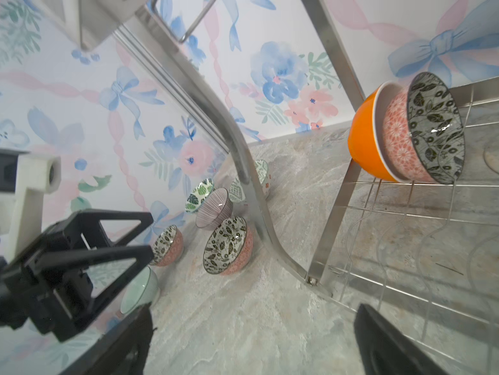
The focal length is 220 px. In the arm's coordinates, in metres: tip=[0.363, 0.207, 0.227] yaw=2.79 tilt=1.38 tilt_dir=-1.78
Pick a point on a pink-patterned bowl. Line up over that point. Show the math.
Pink-patterned bowl: at (396, 147)
Spot straight below the gripper: below the picture
Error right in the picture ≈ 0.116 m
Error up in the picture ≈ 0.161 m
Picture right, in the arm's axes = (cos(yaw), sin(yaw)) = (cos(2.79), sin(2.79)) = (-0.939, 0.344)
Picture up, in the arm's axes = (-sin(yaw), cos(yaw)) = (-0.344, -0.939)
Move = error right × picture right + error up × picture up = 0.116 × (-0.939, 0.344) + 0.161 × (-0.344, -0.939) = (-0.164, -0.111) m
New position = tip + move = (0.363, 0.207) + (-0.164, -0.111) = (0.199, 0.096) m
Length of the move = √((-0.164)² + (-0.111)²) = 0.198 m
Lined up to begin with (within 0.02 m)? 0.198 ≥ 0.02, so no
